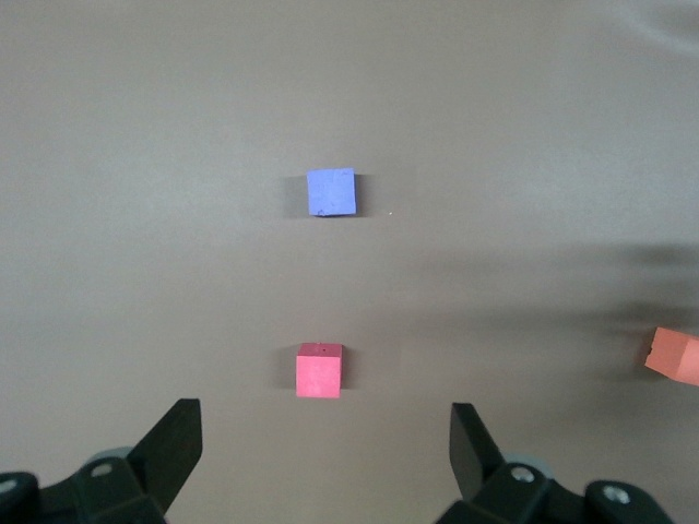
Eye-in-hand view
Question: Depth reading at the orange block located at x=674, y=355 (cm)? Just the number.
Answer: 58.8

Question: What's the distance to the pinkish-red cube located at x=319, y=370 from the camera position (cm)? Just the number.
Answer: 58.1

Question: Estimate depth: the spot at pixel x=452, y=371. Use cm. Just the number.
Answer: 64.0

